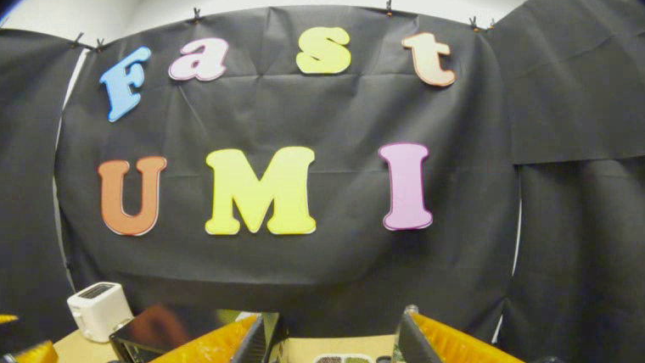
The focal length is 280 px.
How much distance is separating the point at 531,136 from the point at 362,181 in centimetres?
63.1

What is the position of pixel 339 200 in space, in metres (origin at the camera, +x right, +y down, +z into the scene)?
(0.052, 0.065, 0.814)

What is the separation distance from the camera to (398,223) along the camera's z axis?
795 millimetres

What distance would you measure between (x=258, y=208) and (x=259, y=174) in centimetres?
11.7

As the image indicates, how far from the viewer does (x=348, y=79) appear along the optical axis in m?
0.863

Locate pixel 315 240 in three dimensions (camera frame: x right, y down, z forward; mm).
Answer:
(-22, 200, 796)

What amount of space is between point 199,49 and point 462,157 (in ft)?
3.489

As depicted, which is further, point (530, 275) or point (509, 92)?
point (509, 92)

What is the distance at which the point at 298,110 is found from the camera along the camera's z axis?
848mm

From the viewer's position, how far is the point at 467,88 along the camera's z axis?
0.847 m

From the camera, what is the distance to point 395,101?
0.850 metres

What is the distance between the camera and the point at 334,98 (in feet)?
2.808

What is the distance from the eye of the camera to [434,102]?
33.65 inches

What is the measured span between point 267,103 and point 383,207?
0.526 metres

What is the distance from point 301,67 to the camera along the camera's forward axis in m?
0.867

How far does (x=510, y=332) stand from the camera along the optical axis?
0.660m

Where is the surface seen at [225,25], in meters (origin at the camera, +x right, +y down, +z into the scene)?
(-0.386, -0.733, 0.869)

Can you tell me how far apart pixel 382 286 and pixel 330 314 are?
19.5 centimetres

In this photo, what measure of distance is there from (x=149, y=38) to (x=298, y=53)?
27.33 inches

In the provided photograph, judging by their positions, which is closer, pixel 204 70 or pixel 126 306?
pixel 126 306
